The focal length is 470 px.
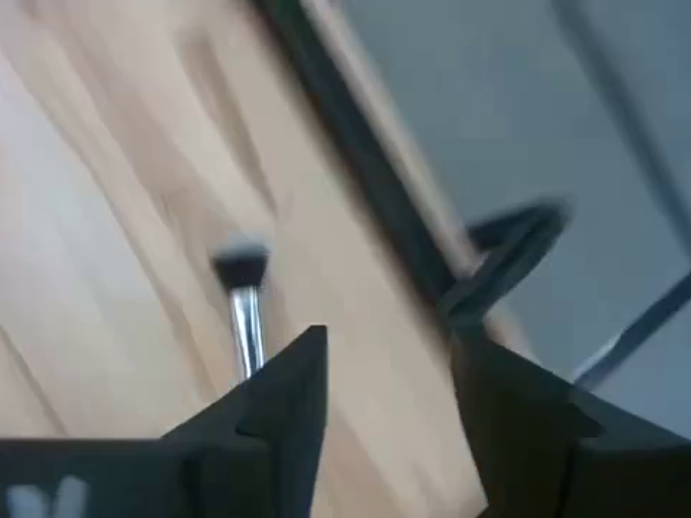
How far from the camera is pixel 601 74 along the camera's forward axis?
54.77 inches

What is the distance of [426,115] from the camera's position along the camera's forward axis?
117.8cm

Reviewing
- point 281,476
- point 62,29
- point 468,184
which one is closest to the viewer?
point 281,476

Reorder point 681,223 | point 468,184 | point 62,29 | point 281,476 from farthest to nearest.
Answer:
point 681,223
point 468,184
point 62,29
point 281,476

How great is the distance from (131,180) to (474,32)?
127.3 centimetres

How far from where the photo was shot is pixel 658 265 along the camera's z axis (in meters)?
1.368

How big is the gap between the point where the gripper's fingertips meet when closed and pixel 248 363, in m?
0.128

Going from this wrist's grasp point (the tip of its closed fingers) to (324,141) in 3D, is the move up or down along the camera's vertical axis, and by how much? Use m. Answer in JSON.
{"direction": "up", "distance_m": 0.082}

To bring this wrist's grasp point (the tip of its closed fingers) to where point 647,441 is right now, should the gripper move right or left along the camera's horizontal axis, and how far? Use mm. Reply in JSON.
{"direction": "right", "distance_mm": 26}

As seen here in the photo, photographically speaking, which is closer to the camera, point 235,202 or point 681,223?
point 235,202

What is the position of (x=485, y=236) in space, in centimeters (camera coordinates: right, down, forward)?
(8.2, -1.3, 27.1)

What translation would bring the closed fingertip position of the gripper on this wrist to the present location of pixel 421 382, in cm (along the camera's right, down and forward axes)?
(3.0, 4.6, 13.9)

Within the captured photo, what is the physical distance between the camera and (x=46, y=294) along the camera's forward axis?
197mm

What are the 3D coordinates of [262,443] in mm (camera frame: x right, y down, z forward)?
(-10, 22, 56)

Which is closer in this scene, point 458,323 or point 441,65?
point 458,323

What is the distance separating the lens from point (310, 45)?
0.241 m

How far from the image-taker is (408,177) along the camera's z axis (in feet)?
0.820

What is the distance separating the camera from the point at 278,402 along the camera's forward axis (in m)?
0.068

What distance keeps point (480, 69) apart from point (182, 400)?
1.262 metres

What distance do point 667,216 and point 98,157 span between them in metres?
1.622

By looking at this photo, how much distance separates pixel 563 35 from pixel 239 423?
5.296ft

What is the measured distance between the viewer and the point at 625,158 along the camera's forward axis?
1.379 meters

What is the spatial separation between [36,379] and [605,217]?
1.437m

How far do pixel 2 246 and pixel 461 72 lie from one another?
123.0 centimetres

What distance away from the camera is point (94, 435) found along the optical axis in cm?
19.5

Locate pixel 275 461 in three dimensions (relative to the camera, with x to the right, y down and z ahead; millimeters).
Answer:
(-9, 25, 58)

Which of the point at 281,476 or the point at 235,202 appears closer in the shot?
the point at 281,476
